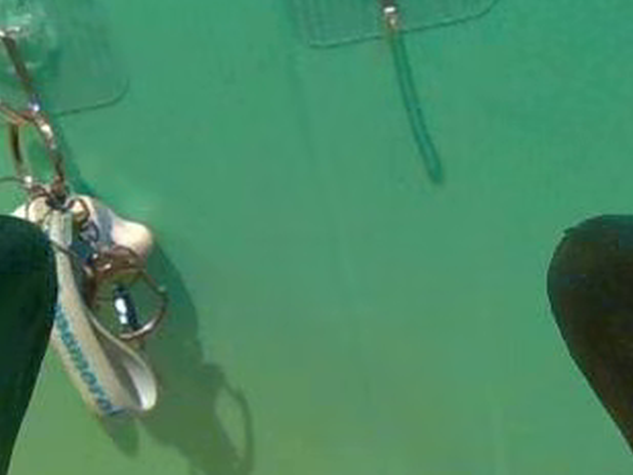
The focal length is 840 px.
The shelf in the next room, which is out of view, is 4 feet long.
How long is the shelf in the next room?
The shelf in the next room is 4 feet long.

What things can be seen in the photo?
There are metal rings with a pale lettered strap, two clear hook plates on a green surface, and two dark gripper fingers at the edges.

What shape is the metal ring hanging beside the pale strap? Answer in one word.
Round

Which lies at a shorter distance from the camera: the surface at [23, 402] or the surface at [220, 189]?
The surface at [23, 402].

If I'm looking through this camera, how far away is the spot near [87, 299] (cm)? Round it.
Approximately 22 centimetres.

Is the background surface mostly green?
Yes, the background surface is mostly green.

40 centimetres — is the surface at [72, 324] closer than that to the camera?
Yes.

